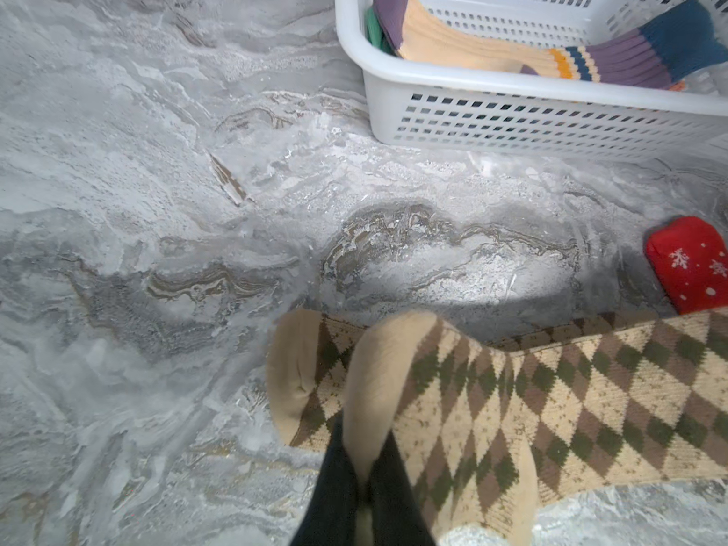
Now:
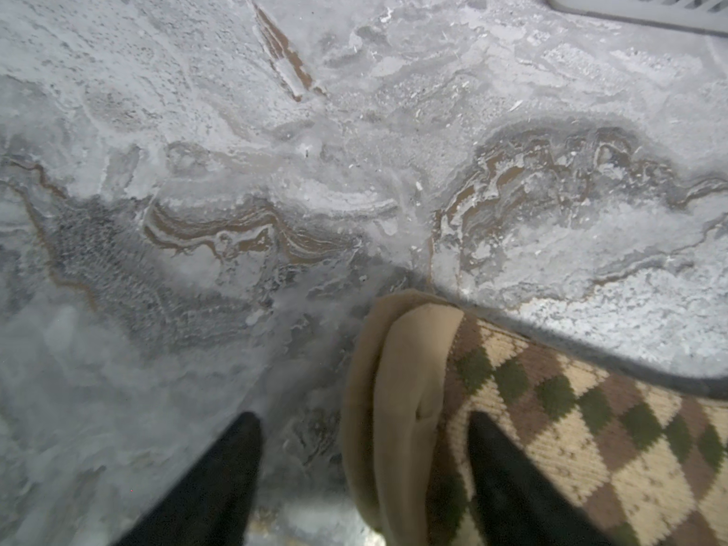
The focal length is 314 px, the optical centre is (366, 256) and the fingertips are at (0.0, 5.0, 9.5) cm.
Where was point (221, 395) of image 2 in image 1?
[198, 379]
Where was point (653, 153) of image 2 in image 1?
[441, 216]
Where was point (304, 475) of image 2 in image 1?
[249, 418]
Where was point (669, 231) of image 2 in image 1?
[451, 257]
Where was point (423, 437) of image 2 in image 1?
[304, 385]
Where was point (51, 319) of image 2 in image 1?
[90, 348]
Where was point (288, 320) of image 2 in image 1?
[236, 331]
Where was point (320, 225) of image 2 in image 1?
[254, 275]
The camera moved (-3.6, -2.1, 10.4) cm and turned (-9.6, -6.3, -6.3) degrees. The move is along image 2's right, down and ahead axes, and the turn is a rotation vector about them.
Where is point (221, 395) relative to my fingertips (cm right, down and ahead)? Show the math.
In image 1: (198, 379)
Lens distortion: small
With the camera's turn undone = (198, 379) rotated by (9.6, 6.3, 6.3) degrees = (238, 302)
Disparity in y = 302 − 395 = -93 px
Pixels from centre = 302 − 256 = 46 px
Depth = (focal length × move down − pixels from centre × move ahead) / disparity = (314 × (-2.1) − 46 × 10.4) / (-93) = (-659.4 − 478.4) / (-93) = -1137.8 / (-93) = 12.2 cm
Right of the camera ≈ -5.7 cm
Down from the camera ≈ 5.1 cm
From the fingertips = (right, down, depth) − fingertips = (-5.7, 5.1, 12.2) − (0.0, 5.0, 9.5) = (-5.7, 0.1, 2.7) cm
Between the fingers? no
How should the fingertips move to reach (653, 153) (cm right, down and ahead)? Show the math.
In image 1: (441, 216)
Lens distortion: small
With the camera's turn undone = (441, 216) rotated by (9.6, 6.3, 6.3) degrees = (489, 170)
Disparity in x = 489 − 653 = -164 px
Pixels from centre = 489 − 366 = 123 px
Depth = (focal length × move right − pixels from centre × move ahead) / disparity = (314 × (-3.6) − 123 × 10.4) / (-164) = (-1130.4 − 1279.2) / (-164) = -2409.6 / (-164) = 14.7 cm
Right of the camera ≈ 13.5 cm
Down from the camera ≈ -4.5 cm
From the fingertips = (right, down, depth) − fingertips = (13.5, -4.5, 14.7) − (0.0, 5.0, 9.5) = (13.5, -9.5, 5.2) cm
Between the fingers? no
